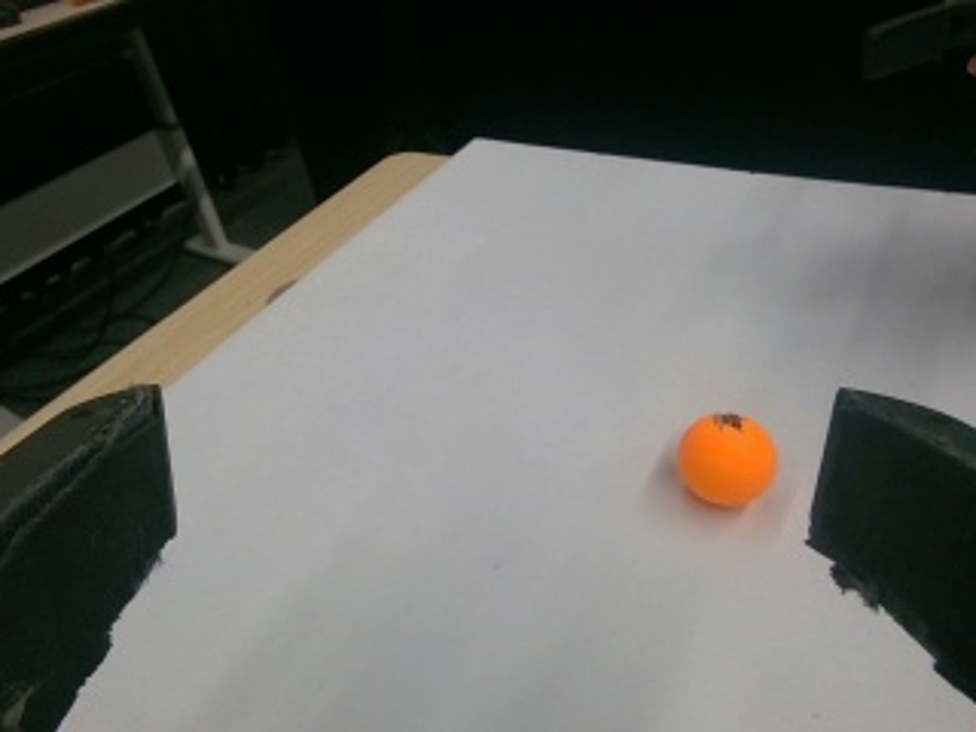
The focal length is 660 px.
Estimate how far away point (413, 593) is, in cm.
28.8
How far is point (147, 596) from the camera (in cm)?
30.5
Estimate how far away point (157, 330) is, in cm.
50.8
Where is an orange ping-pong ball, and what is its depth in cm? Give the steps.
Location: (727, 452)
Edges: (727, 413), (727, 504)
Size in pixels = 504 - 413 = 91 px
Actual size ≈ 3.8 cm
Depth = focal length × actual size / size in pixels = 660 × 3.8 / 91 = 27.6 cm
